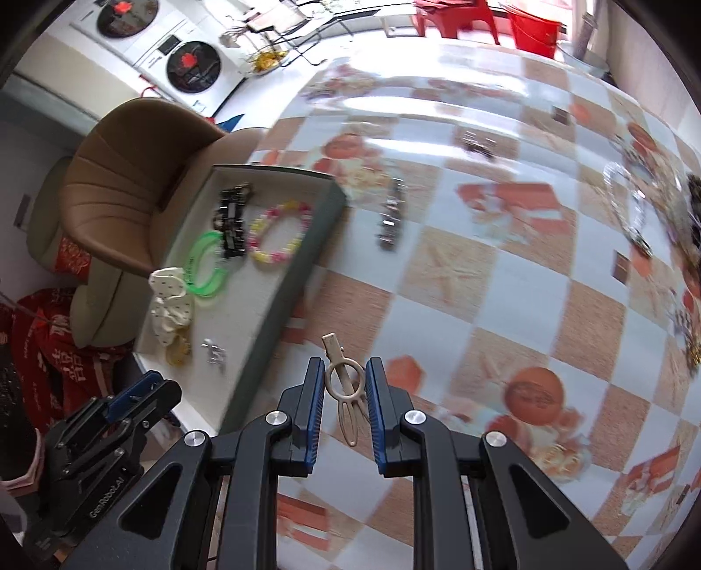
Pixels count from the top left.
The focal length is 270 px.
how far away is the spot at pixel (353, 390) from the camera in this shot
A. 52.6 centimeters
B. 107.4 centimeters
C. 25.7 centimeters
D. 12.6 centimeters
D. 12.6 centimeters

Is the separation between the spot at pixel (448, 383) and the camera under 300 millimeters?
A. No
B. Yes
B. Yes

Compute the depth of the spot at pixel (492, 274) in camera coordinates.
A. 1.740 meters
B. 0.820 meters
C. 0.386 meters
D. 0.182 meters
D. 0.182 meters

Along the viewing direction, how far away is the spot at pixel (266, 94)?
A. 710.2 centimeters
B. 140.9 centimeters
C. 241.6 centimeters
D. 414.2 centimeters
B. 140.9 centimeters

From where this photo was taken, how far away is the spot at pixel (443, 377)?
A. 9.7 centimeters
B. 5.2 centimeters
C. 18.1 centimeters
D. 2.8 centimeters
C. 18.1 centimeters

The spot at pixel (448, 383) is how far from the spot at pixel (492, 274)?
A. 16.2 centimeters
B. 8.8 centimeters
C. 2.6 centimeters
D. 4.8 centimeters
B. 8.8 centimeters

